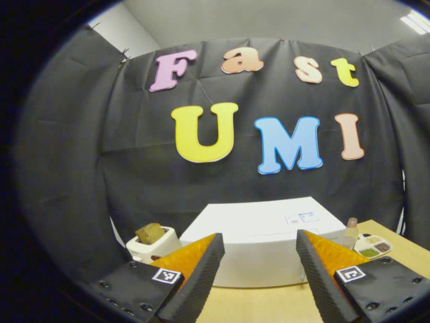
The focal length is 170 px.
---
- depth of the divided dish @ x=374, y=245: 33.5 cm
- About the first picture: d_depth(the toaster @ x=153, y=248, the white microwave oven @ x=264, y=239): 14.2 cm
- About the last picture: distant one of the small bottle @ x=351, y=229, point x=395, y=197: point x=395, y=197
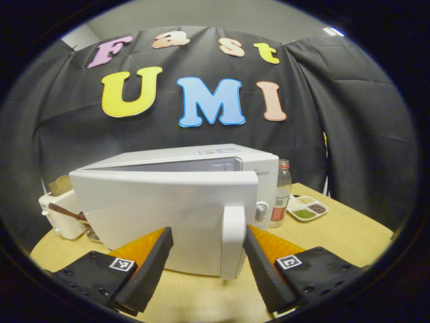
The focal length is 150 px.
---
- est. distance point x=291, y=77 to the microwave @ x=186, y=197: 121.3 cm
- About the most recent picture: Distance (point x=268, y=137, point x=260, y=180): 65.3 cm
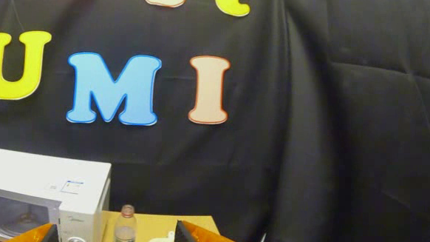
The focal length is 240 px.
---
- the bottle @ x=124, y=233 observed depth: 50.0 cm
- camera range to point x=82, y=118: 78.3 cm
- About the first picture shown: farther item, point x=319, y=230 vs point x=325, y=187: point x=325, y=187
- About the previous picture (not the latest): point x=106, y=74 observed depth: 49.4 cm
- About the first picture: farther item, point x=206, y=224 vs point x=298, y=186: point x=298, y=186
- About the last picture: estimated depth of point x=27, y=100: 68.0 cm
